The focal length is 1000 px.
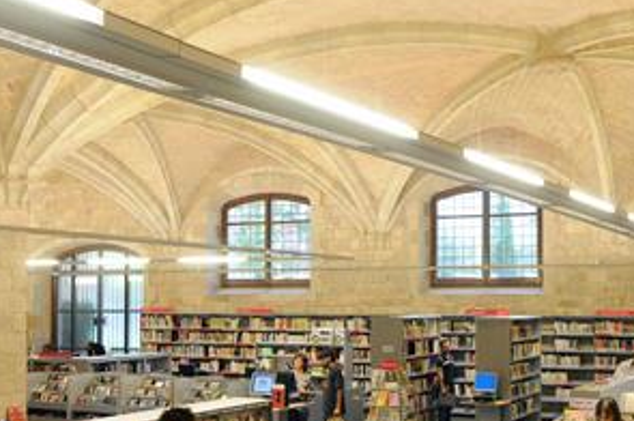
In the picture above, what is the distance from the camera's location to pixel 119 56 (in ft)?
13.5

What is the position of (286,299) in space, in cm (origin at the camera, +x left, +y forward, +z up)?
(66, 2241, -201)

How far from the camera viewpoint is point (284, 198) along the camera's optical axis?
22910 millimetres

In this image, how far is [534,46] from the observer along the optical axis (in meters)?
14.0

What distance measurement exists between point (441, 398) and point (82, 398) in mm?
5945

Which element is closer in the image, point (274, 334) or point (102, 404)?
point (102, 404)

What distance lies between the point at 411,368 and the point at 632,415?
807 centimetres

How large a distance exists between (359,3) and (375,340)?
6.03 meters

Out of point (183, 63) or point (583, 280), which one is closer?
point (183, 63)

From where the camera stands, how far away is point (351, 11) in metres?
12.9

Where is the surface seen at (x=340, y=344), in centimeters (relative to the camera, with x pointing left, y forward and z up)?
(-47, 1955, -264)

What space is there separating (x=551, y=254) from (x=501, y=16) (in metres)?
7.61

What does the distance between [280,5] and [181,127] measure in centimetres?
871

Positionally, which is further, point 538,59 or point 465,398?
point 465,398

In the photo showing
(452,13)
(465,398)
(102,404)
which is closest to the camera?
(452,13)

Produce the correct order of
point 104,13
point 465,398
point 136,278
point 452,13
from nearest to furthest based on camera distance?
point 104,13
point 452,13
point 465,398
point 136,278

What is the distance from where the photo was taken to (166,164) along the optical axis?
2207 centimetres

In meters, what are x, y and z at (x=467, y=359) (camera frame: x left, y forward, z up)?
(-2.93, 19.16, -2.90)

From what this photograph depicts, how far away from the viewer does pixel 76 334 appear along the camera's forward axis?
26317 mm

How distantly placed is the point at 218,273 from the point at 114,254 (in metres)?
3.28

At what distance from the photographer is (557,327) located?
60.9 feet

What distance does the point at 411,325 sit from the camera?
17.9 m

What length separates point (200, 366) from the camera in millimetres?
21702
